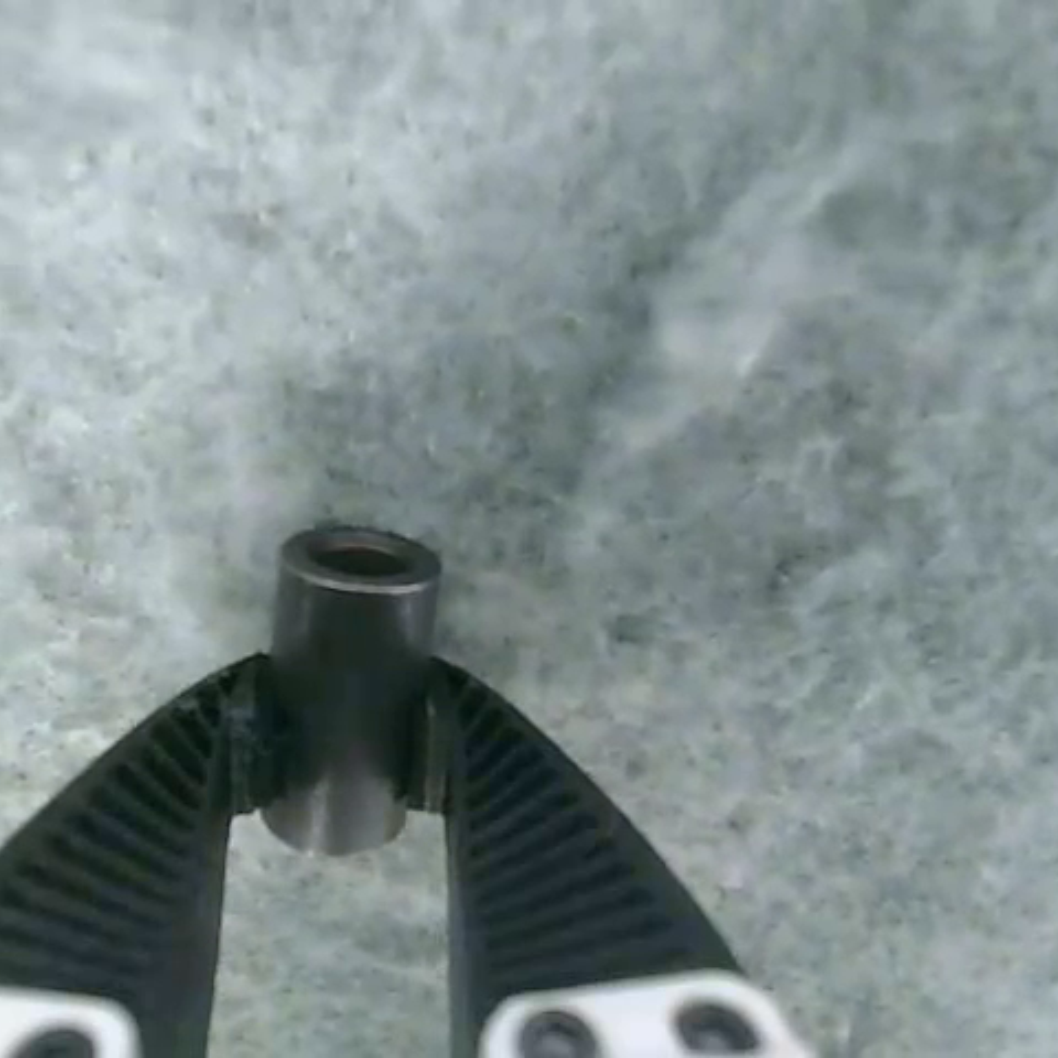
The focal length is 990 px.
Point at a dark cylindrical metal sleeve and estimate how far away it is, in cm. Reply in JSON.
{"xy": [355, 594], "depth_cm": 10.7}
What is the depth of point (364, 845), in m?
0.119
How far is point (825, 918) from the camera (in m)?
0.142
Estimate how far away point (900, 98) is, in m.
0.108
